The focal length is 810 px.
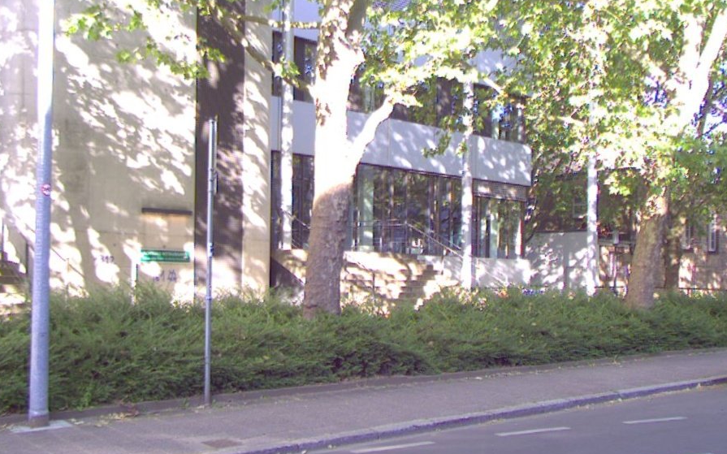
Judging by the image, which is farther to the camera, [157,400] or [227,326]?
[227,326]

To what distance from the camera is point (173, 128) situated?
18117 mm

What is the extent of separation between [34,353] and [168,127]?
10.9 m

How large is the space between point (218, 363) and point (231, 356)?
29 cm

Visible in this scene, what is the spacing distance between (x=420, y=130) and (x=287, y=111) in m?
10.0

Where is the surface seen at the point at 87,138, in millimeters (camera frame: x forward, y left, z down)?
(16705, 5787, -1787)

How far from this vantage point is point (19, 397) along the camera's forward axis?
7.86m

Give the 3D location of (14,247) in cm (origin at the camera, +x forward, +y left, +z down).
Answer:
(1618, 718, 40)

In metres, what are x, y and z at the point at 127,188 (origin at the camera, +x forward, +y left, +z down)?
(17.32, 5.14, -0.82)

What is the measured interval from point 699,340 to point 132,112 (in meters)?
13.2

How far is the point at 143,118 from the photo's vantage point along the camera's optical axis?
1763 centimetres

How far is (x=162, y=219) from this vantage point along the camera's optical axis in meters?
17.9

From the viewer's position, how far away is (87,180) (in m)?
16.7

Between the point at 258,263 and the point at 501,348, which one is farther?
the point at 258,263

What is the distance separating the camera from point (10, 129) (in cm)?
1628

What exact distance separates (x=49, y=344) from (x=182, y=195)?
10.0 meters

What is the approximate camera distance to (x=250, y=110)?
1962 centimetres

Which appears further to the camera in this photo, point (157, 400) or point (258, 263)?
point (258, 263)

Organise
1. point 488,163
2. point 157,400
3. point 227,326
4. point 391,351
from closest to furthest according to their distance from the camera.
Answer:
point 157,400 → point 227,326 → point 391,351 → point 488,163

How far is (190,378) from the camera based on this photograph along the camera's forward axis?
30.0 ft

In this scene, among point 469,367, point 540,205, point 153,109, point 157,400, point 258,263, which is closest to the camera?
point 157,400

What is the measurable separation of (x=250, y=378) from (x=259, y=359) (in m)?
0.28

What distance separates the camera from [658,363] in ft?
48.6
